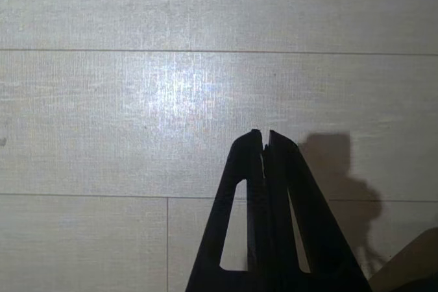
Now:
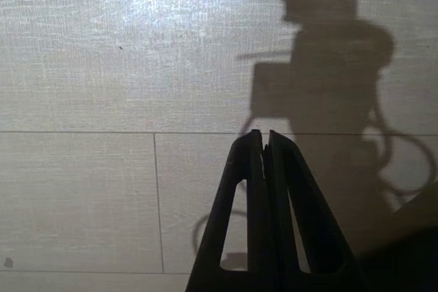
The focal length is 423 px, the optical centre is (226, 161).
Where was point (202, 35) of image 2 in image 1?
[210, 118]
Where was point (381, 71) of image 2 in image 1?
[352, 147]
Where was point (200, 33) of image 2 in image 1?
[209, 116]
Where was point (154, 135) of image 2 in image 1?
[167, 199]
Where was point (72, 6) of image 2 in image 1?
[110, 95]
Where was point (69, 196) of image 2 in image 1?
[89, 254]
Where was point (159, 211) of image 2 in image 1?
[168, 268]
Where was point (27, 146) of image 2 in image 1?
[59, 207]
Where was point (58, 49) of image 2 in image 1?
[95, 128]
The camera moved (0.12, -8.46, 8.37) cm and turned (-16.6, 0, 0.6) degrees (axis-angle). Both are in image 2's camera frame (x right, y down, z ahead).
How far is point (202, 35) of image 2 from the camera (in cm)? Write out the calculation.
Match in image 1: (210, 118)
Lens distortion: small
Corrected for the turn = (210, 118) rotated by (16.6, 0, -0.6) degrees = (208, -13)
Parallax in y = -13 - 35 = -48 px
Pixels from centre = -13 - 161 = -174 px
Depth = (focal length · move down - pixels from centre · move ahead) / parallax = (423 · (-8.46) - (-174) · 8.37) / (-48) = (-3578.58 - (-1456.38)) / (-48) = -2122.2 / (-48) = 44.2 cm
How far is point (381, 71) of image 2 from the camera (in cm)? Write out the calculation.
Match in image 1: (352, 147)
Lens distortion: small
Corrected for the turn = (352, 147) rotated by (16.6, 0, -0.6) degrees = (358, 18)
Parallax in y = 18 - 71 = -53 px
Pixels from centre = 18 - 161 = -143 px
Depth = (focal length · move down - pixels from centre · move ahead) / parallax = (423 · (-8.46) - (-143) · 8.37) / (-53) = (-3578.58 - (-1196.91)) / (-53) = -2381.67 / (-53) = 44.9 cm
